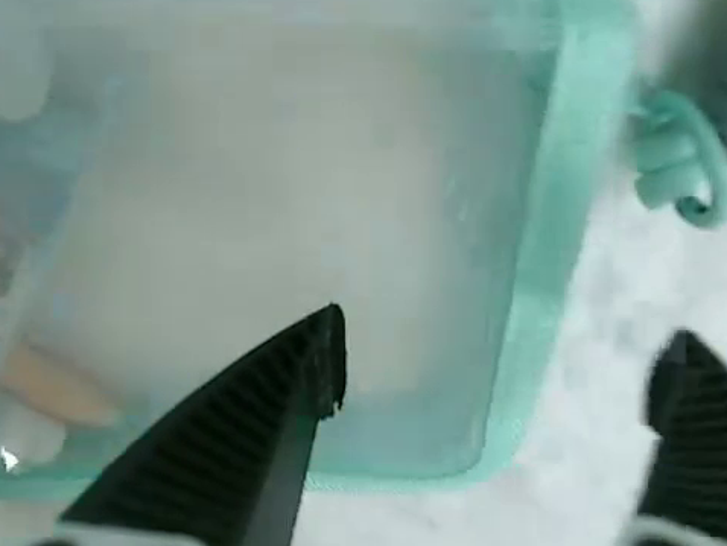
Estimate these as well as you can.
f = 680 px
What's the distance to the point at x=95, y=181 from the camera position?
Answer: 15.2 cm
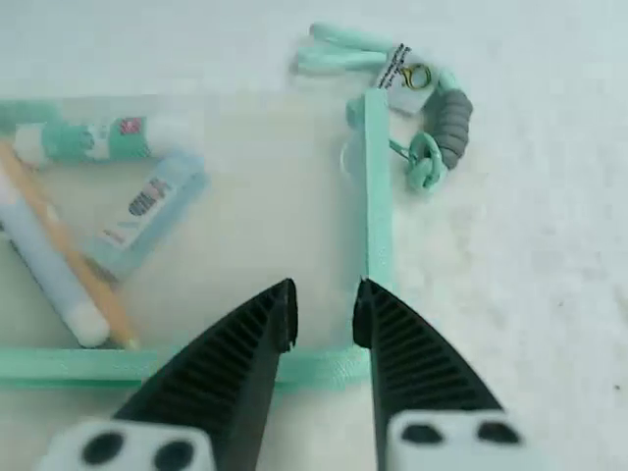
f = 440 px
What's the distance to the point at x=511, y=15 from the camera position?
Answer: 28.8 cm
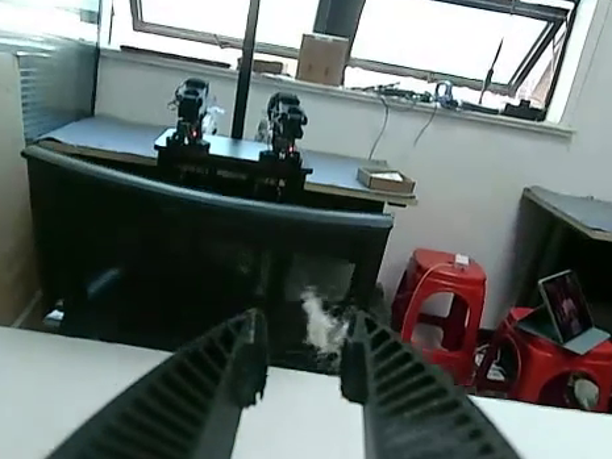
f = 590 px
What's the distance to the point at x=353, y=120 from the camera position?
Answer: 244.5 cm
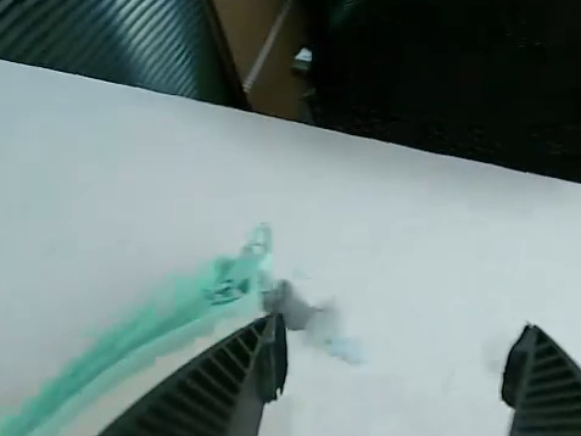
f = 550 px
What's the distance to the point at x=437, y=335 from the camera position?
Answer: 40.8 cm
